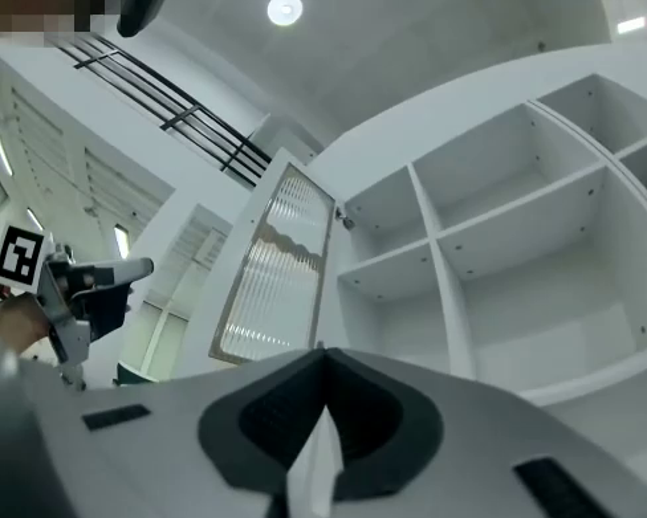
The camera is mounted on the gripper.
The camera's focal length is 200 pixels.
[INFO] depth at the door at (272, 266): 42.8 centimetres.
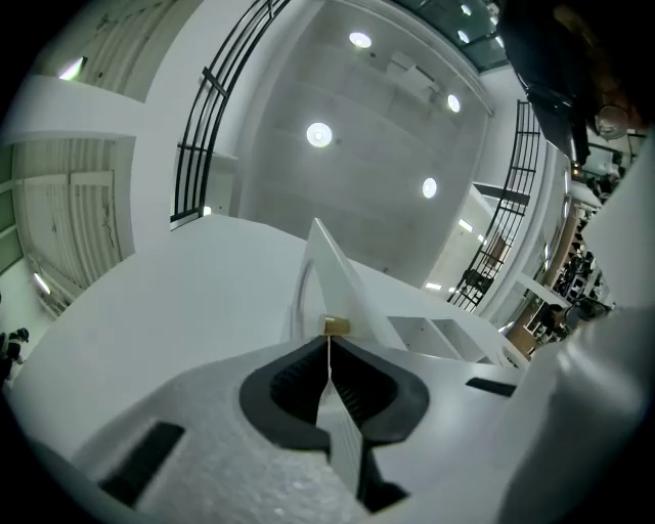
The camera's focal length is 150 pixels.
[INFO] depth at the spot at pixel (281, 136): 315.0 centimetres.
